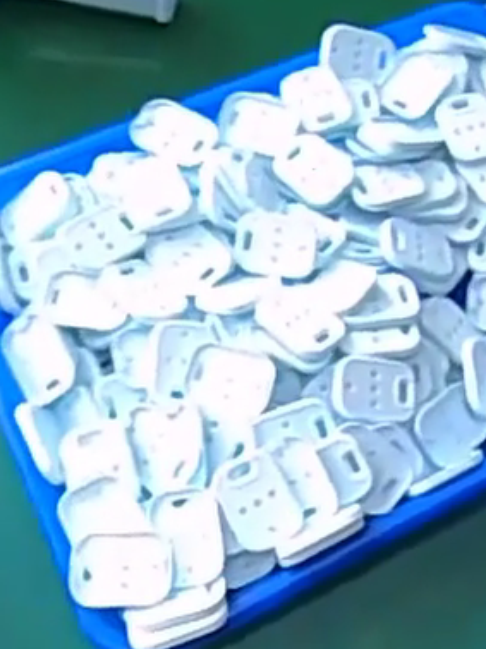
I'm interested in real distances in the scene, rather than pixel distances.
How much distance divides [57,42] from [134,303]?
21.9cm

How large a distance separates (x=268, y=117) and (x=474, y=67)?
0.394 feet

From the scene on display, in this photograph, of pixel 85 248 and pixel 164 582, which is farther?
pixel 85 248

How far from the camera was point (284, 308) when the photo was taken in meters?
0.512

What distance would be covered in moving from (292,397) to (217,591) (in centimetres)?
9.2

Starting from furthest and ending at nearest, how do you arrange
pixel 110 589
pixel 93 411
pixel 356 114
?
pixel 356 114
pixel 93 411
pixel 110 589

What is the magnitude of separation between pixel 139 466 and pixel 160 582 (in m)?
0.052

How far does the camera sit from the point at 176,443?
0.487 metres

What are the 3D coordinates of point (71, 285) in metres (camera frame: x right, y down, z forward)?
(-0.080, -0.019, 0.520)

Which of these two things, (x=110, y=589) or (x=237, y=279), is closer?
(x=110, y=589)

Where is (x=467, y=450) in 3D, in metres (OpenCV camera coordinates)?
(0.105, 0.059, 0.506)

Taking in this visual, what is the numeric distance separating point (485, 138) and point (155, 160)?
17.4 centimetres

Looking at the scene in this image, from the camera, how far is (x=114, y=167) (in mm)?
554

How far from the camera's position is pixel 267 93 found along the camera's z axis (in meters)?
0.573

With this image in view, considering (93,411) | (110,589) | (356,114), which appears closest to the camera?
(110,589)

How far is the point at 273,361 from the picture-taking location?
495 millimetres

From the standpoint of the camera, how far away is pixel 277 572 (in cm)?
47.3

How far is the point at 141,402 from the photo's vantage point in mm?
505

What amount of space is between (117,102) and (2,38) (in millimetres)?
85

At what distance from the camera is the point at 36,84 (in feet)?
2.243

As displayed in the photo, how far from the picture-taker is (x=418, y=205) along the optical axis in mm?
547

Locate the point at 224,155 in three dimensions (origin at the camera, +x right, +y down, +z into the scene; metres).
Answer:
(-0.010, -0.087, 0.553)

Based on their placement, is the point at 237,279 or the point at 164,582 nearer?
the point at 164,582
